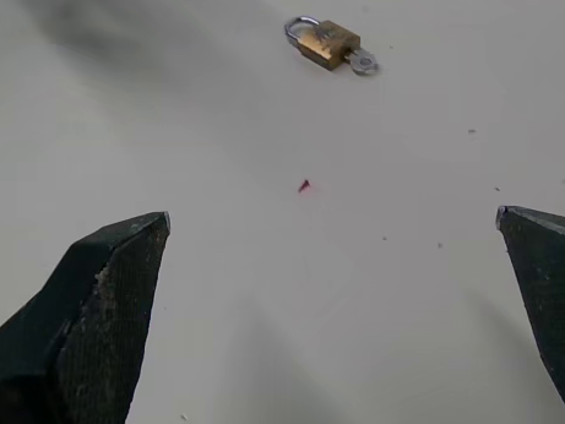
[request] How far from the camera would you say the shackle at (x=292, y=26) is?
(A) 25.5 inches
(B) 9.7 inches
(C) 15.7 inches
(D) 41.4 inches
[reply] B
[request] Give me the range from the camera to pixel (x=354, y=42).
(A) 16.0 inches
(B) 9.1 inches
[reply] B
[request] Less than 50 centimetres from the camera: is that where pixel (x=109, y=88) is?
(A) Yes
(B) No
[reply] A
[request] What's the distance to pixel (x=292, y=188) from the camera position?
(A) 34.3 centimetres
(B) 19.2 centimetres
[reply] B
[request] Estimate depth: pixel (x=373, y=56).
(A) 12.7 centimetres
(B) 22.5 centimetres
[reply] B
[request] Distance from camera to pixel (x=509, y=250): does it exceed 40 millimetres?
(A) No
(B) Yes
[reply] B
